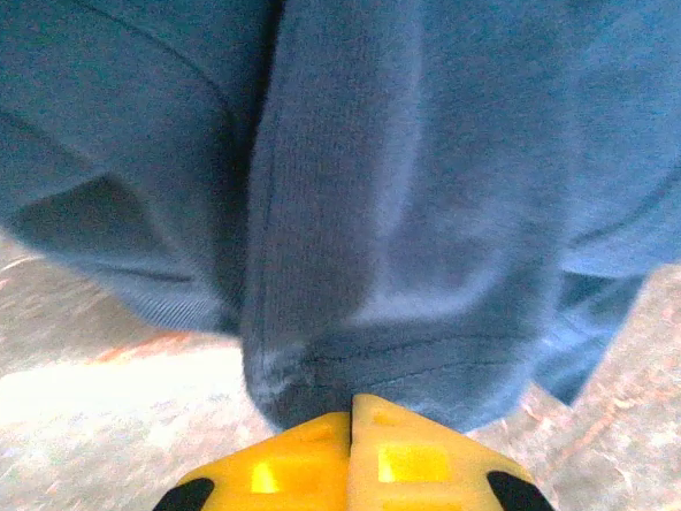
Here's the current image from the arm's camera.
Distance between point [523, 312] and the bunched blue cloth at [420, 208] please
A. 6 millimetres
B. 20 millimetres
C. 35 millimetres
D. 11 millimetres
C
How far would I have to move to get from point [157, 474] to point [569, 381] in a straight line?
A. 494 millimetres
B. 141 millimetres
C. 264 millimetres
B
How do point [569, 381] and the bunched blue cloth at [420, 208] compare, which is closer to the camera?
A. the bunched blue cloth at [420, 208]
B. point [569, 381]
A
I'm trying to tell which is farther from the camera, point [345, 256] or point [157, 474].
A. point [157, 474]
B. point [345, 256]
A
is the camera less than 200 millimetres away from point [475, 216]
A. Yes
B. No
A
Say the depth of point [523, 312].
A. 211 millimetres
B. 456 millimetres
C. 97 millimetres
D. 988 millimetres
C
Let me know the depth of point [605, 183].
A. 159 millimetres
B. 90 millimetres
B
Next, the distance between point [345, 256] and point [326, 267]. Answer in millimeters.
4 millimetres
